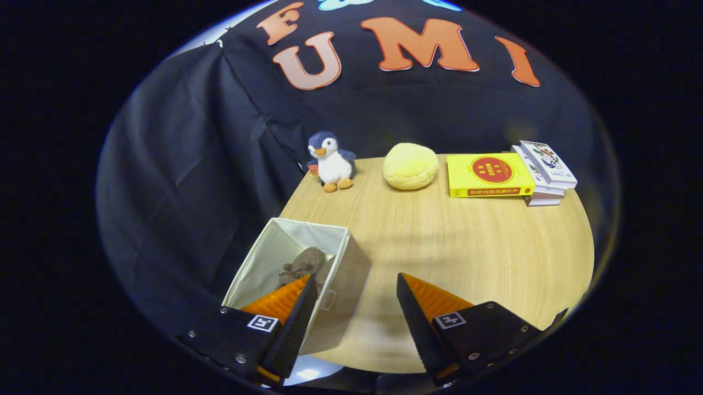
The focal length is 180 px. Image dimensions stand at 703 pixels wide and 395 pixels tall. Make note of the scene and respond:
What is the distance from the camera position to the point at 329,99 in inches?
24.77

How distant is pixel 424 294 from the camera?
0.334 ft

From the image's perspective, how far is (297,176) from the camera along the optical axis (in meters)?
1.04

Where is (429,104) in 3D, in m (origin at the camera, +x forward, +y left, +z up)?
(0.508, -0.256, 0.410)

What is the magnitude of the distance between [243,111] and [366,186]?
0.79 m

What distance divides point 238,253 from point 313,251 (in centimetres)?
65.4

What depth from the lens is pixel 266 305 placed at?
8.6 centimetres

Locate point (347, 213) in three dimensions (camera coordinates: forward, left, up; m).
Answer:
(0.537, 0.031, -0.030)

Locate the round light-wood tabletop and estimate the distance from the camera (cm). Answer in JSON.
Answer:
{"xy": [467, 247], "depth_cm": 34.6}

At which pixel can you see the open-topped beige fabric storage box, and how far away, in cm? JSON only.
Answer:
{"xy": [343, 274], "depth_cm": 26.3}

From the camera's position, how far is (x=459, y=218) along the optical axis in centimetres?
40.3

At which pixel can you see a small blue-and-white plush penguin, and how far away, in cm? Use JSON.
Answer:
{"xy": [331, 161], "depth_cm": 57.2}

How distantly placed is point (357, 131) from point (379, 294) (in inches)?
27.86

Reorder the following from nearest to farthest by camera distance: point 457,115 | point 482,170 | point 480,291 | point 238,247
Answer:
point 480,291, point 482,170, point 457,115, point 238,247

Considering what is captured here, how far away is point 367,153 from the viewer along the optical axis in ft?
2.68

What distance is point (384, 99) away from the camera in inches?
21.97

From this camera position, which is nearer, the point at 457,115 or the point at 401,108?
the point at 457,115

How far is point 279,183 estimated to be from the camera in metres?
1.00

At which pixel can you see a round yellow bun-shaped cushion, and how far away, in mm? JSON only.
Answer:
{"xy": [410, 166], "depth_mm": 460}

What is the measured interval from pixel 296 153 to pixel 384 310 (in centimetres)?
95.8

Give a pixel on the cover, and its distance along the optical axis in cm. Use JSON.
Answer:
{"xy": [487, 174], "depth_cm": 40.5}

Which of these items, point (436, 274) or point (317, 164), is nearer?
point (436, 274)
